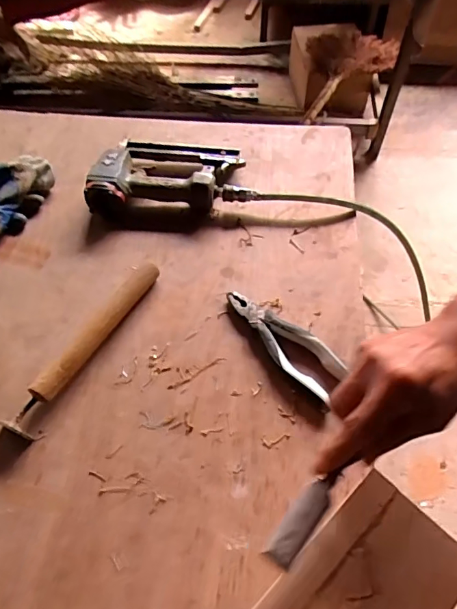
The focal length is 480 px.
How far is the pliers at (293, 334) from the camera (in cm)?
59.2
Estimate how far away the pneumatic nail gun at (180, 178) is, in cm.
75.2
